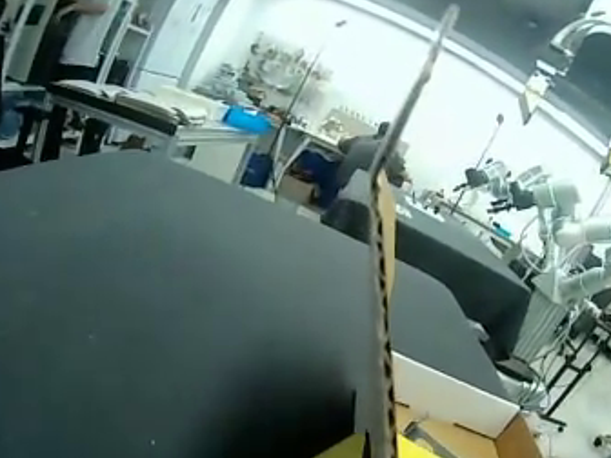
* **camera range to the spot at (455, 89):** 4.16 m.
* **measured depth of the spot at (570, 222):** 1.21 m.
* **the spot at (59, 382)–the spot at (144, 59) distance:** 3.85 m.
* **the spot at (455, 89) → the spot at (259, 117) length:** 3.14 m.
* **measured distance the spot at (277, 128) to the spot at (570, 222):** 3.61 m.
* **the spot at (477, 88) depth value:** 4.09 m.
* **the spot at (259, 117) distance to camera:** 1.99 m.
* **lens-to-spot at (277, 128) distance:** 4.37 m.
